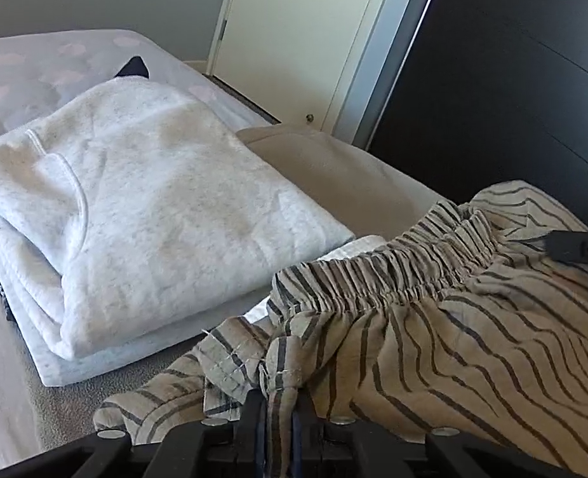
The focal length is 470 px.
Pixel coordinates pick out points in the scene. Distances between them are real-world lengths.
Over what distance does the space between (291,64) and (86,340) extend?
1.88 meters

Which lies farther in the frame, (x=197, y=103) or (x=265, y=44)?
(x=265, y=44)

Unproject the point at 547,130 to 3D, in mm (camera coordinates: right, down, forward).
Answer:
(789, -355, 1303)

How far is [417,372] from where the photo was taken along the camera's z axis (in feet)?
0.51

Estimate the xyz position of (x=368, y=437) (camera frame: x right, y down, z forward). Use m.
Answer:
(0.016, 0.042, 0.093)

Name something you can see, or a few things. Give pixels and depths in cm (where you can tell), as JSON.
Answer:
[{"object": "elastic waistband", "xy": [393, 271]}, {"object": "folded grey sweatshirt", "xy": [152, 220], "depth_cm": 28.4}, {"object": "striped shorts", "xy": [501, 360]}]

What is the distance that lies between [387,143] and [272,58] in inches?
26.14

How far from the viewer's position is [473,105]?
147.7 centimetres

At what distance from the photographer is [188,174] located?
32.8cm

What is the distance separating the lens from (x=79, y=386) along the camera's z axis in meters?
0.27

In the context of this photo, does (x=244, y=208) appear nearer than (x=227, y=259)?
No

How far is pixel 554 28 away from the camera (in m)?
1.19

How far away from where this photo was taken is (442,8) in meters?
1.44

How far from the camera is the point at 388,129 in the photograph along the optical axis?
174.8cm

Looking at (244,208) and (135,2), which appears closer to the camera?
(244,208)

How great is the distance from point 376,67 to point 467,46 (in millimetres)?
354

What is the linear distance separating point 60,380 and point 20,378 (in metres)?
0.09

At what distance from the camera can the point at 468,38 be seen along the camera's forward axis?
1.41 meters
